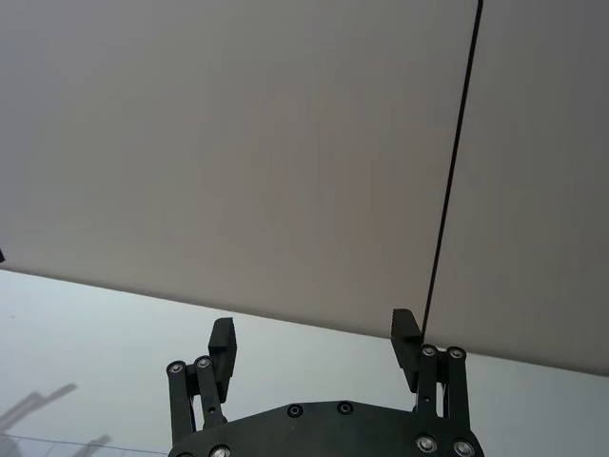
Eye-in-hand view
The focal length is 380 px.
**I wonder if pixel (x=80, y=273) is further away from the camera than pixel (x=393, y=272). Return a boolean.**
True

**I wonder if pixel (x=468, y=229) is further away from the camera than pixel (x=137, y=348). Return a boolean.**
False

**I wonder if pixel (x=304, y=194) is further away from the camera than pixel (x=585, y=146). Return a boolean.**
True

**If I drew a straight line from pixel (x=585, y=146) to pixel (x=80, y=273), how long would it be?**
Roughly 24.5in

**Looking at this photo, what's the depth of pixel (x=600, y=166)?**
Roughly 12.4in

